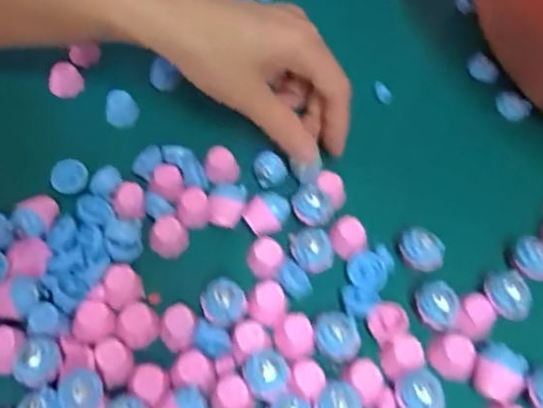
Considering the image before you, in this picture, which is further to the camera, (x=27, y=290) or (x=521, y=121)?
(x=521, y=121)

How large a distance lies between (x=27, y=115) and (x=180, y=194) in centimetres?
12.3

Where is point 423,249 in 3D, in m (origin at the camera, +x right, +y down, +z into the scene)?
(0.077, 0.022, 0.307)

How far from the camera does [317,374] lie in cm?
28.2

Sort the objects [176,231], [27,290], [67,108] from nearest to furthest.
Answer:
1. [27,290]
2. [176,231]
3. [67,108]

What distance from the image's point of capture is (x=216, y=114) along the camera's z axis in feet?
1.195

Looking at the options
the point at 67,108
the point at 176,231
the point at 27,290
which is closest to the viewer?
the point at 27,290

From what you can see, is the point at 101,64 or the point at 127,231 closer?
the point at 127,231

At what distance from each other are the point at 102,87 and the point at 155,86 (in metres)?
0.034

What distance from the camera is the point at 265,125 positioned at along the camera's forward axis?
320 millimetres

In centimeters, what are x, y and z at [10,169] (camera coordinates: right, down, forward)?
(-16.1, -2.1, 35.6)

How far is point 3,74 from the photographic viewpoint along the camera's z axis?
369 millimetres

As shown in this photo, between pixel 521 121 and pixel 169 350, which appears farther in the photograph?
pixel 521 121

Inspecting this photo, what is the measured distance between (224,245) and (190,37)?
0.112m

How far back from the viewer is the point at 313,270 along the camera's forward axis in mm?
309

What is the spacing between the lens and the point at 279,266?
0.307m

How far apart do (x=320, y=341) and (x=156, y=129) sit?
0.536 feet

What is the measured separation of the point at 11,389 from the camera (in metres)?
0.279

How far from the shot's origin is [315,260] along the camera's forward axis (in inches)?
12.04

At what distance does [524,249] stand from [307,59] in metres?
0.149

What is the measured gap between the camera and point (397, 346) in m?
0.296

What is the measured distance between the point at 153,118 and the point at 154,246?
92mm

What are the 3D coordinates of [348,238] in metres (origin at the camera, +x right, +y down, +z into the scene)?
(0.040, 0.017, 0.319)
